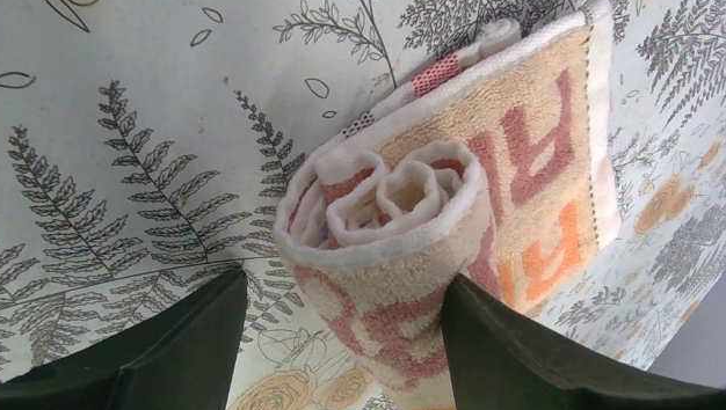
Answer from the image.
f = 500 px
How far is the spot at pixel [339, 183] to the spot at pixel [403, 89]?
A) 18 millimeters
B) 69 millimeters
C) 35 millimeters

C

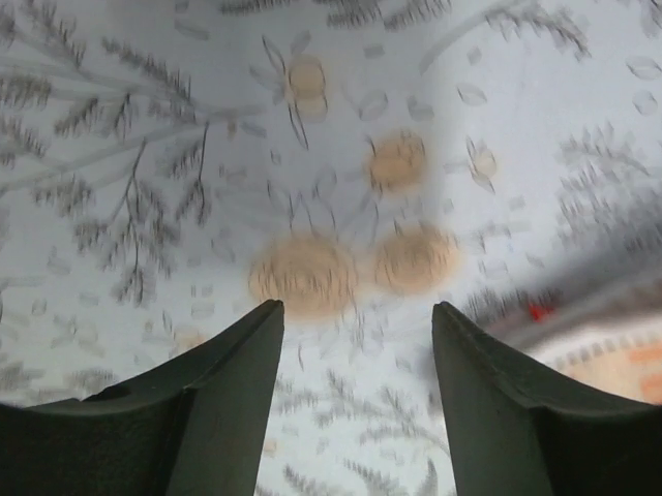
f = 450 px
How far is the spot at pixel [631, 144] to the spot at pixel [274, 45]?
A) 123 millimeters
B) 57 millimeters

A

